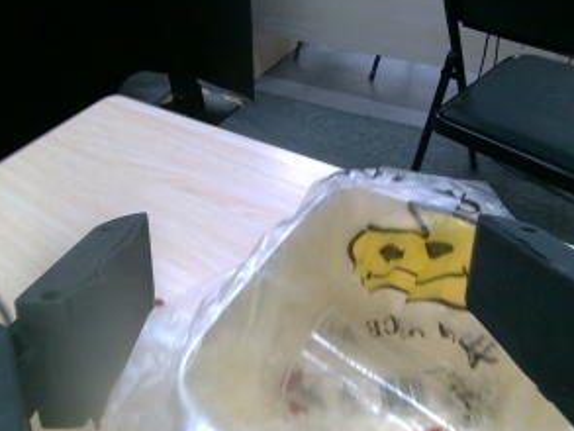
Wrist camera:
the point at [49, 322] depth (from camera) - 2.4 inches
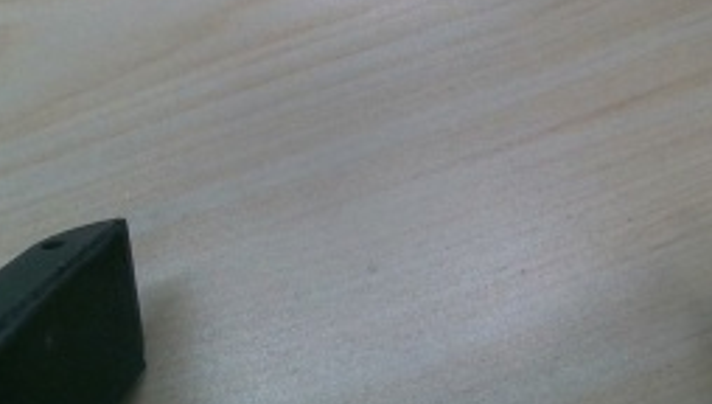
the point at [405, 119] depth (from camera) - 5.8 inches
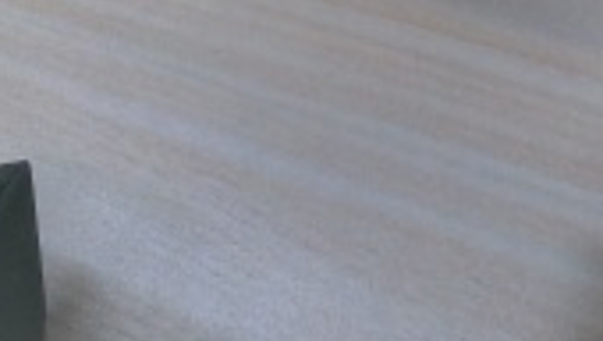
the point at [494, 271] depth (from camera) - 4.4 inches
